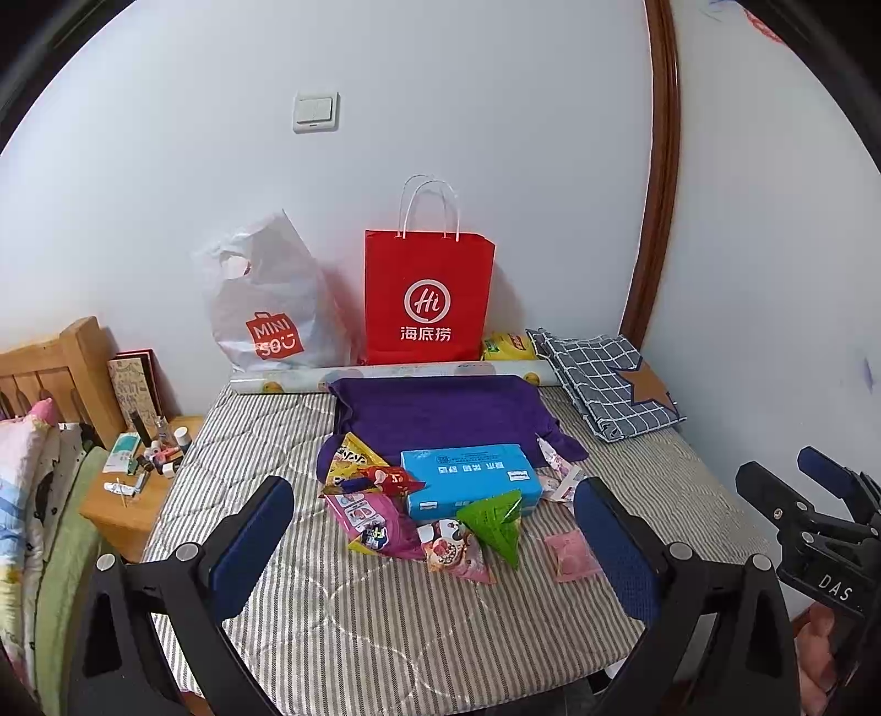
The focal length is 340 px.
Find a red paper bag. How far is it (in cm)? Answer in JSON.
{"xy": [427, 298], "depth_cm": 60.6}
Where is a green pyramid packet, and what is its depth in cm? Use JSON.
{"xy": [495, 524], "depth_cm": 31.9}
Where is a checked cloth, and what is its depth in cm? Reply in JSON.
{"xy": [605, 386], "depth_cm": 63.5}
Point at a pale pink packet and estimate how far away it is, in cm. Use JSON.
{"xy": [569, 554], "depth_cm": 31.8}
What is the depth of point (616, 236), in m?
0.698
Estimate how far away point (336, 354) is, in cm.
62.0
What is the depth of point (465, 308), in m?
0.623
